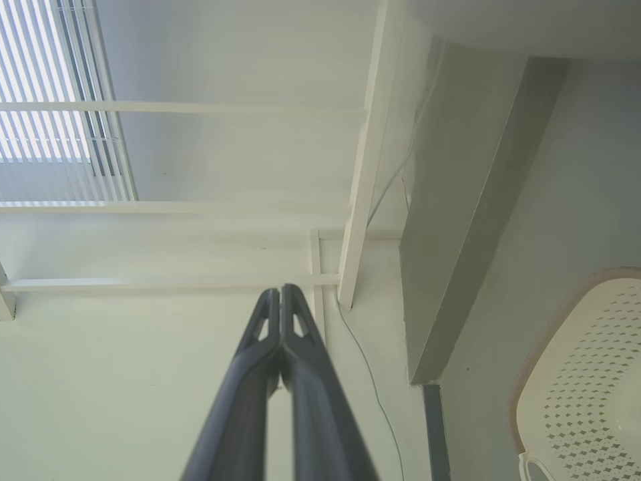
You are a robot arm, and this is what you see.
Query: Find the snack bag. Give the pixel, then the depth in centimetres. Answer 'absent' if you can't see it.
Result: absent
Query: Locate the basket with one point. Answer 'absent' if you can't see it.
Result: column 599, row 381
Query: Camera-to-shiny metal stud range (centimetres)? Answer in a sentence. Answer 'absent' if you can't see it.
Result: absent
